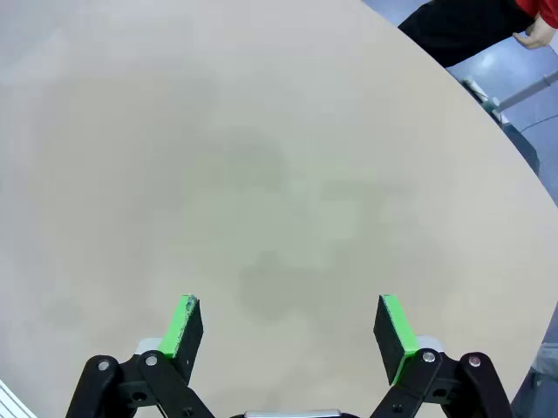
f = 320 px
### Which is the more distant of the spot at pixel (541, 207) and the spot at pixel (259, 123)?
the spot at pixel (541, 207)

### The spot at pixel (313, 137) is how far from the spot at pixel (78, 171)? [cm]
approximately 21.6 cm

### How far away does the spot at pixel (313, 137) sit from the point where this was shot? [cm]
approximately 28.1 cm

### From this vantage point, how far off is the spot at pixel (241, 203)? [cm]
approximately 26.3 cm

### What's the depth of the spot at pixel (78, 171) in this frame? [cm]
approximately 24.1 cm

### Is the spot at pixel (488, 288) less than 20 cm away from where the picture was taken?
nope

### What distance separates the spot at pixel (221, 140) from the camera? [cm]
approximately 26.6 cm

